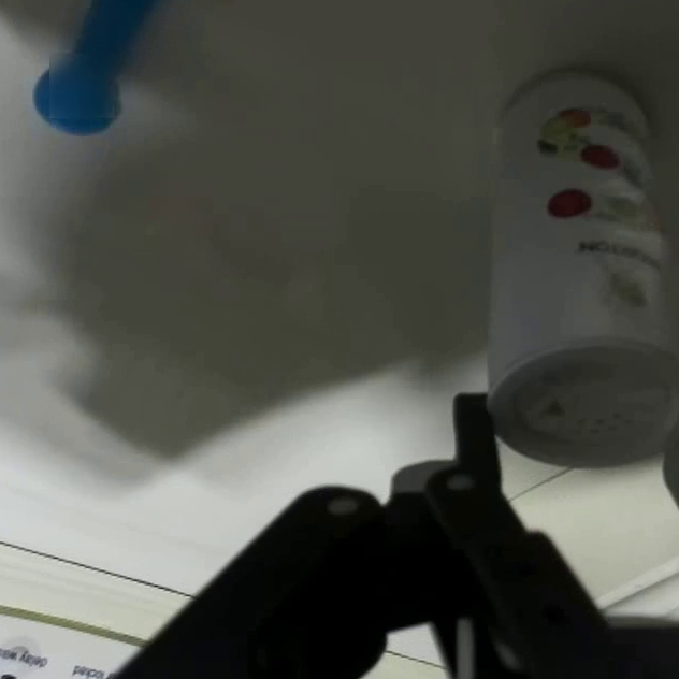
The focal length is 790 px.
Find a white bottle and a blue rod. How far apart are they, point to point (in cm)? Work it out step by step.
White bottle: at (576, 289), depth ≈ 14.8 cm
Blue rod: at (102, 55), depth ≈ 18.3 cm
Offset in the image plane ≈ 11.9 cm
Depth offset = 18.3 - 14.8 = 3.5 cm
Straight-line distance = √(offset in the image plane² + depth offset²) = √(11.9² + 3.5²) = 12.4 cm
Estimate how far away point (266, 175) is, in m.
0.215
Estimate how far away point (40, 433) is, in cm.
29.4
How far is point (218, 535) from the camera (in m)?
0.351
